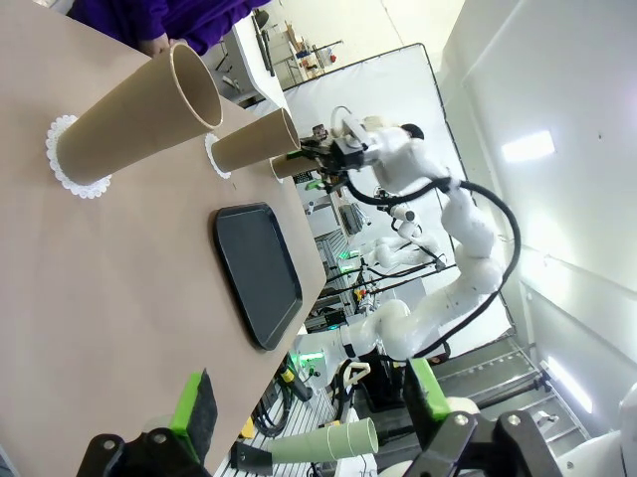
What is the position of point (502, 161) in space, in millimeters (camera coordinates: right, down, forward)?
(2140, -964, 3618)

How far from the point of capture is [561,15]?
5.318 ft

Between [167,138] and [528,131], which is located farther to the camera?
[528,131]

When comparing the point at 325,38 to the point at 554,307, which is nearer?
the point at 554,307

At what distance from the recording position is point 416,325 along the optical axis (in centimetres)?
101.6

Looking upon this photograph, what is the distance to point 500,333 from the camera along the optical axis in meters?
3.738

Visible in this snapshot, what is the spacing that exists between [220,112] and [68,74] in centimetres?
20.7

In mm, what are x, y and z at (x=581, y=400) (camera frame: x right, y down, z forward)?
(2359, 1354, 2322)

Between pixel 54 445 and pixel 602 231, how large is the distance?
2892 mm

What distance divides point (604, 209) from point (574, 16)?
52.14 inches

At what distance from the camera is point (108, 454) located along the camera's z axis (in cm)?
7.8

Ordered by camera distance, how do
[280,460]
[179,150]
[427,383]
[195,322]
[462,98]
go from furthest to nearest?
[462,98] > [280,460] > [179,150] > [195,322] > [427,383]

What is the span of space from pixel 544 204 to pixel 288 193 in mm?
2783

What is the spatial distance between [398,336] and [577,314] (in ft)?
8.444

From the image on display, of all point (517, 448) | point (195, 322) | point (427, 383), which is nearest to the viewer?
point (517, 448)

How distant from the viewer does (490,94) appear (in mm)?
3353

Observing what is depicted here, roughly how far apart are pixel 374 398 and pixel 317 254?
92.97 inches

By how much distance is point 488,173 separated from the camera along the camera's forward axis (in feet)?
13.703

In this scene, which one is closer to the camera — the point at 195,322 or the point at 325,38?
the point at 195,322

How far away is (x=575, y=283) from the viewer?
2.503m

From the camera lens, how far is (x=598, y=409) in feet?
7.073

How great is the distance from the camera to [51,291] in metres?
0.242

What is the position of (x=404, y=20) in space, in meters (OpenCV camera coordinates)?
(1.278, -3.152, 4.222)
